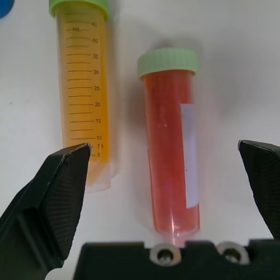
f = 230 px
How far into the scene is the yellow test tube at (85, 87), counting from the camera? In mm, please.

About 134 mm.

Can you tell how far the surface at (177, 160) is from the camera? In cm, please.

13.0 cm.

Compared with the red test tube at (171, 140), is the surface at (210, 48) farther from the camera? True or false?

True

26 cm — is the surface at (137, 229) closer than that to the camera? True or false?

True

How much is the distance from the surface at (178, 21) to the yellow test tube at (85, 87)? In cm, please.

About 7.6 cm, straight-line.

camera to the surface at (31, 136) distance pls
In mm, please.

That's 161 mm.

